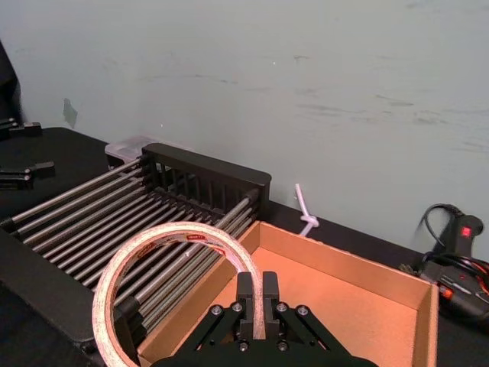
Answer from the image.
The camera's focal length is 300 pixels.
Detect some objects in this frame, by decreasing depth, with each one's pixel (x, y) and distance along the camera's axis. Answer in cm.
black roller conveyor: [54, 254]; 36.7 cm
orange cardboard box: [386, 316]; 30.1 cm

